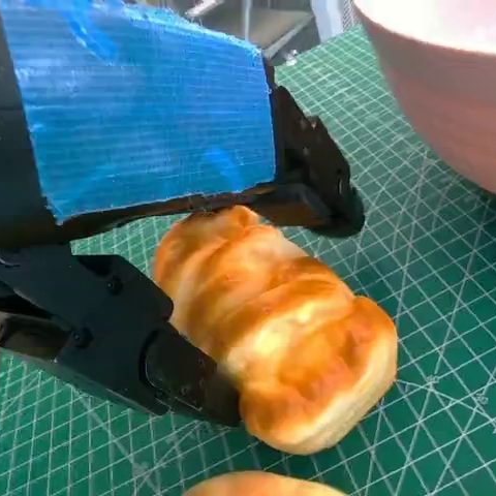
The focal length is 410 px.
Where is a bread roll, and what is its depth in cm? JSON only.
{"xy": [306, 348], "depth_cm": 12.7}
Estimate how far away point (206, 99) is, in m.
0.07
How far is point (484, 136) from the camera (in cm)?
11.3
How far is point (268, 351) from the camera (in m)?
0.13
